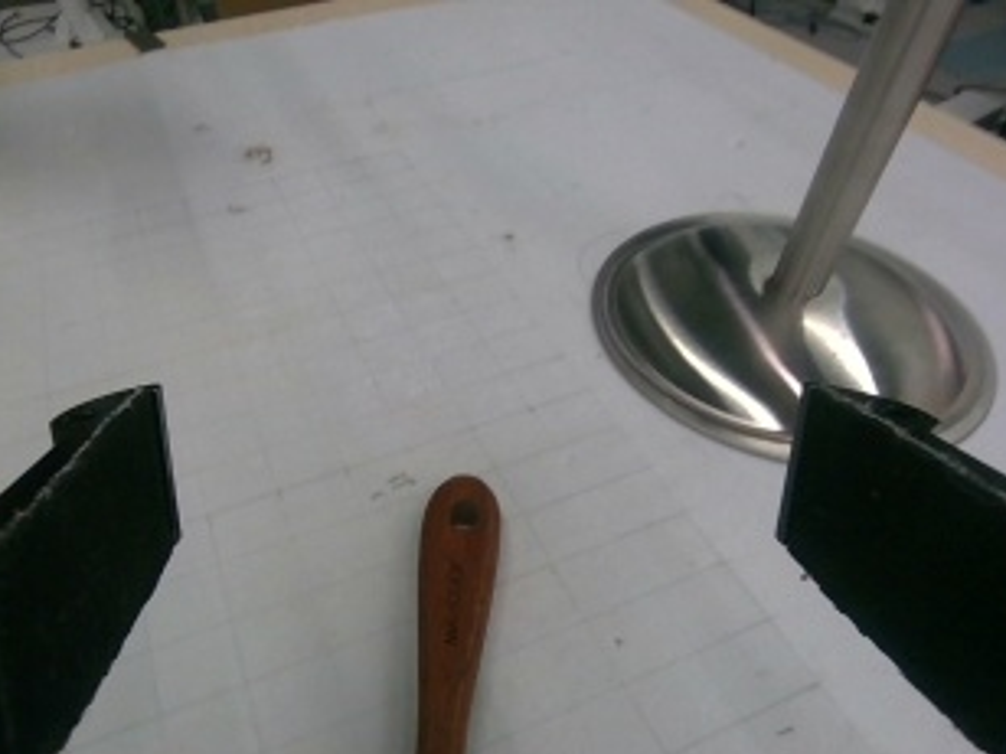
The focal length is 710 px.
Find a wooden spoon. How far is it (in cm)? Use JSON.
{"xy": [462, 527], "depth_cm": 20.8}
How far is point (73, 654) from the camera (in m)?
0.068
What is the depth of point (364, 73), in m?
0.468
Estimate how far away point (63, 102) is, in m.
0.458
